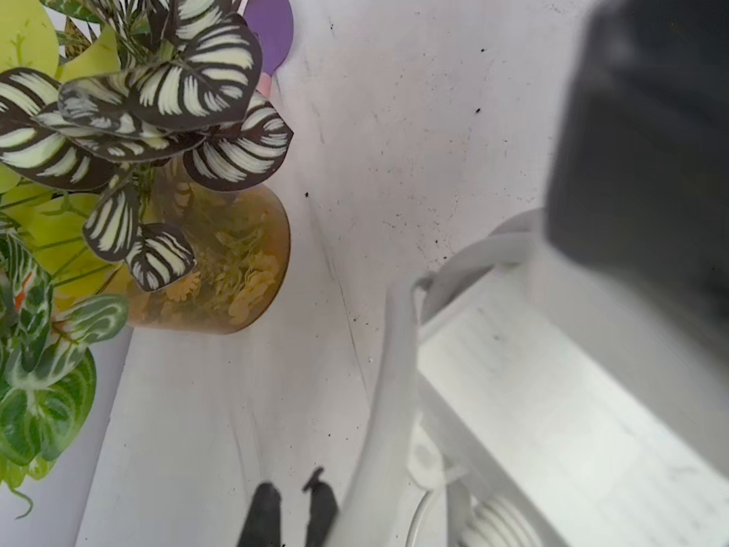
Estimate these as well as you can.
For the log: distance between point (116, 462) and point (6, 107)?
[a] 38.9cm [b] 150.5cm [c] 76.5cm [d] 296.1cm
a

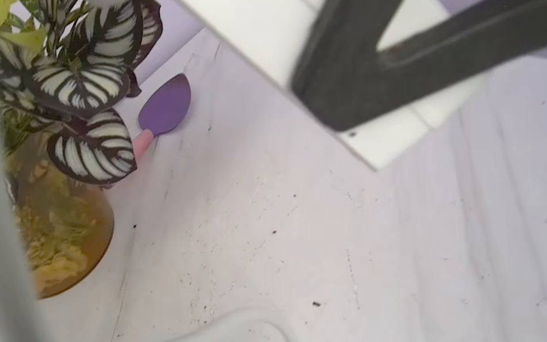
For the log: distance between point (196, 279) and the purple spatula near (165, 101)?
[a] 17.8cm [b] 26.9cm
b

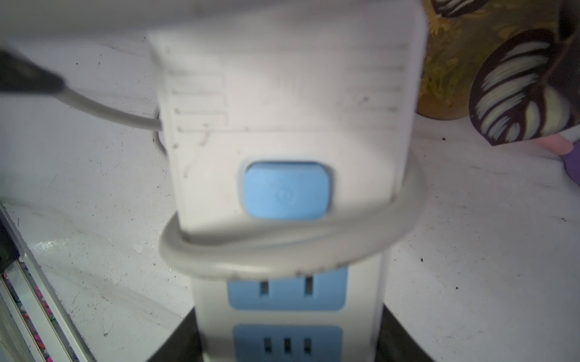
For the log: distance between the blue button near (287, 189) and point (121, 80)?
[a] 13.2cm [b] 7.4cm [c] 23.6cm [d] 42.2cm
d

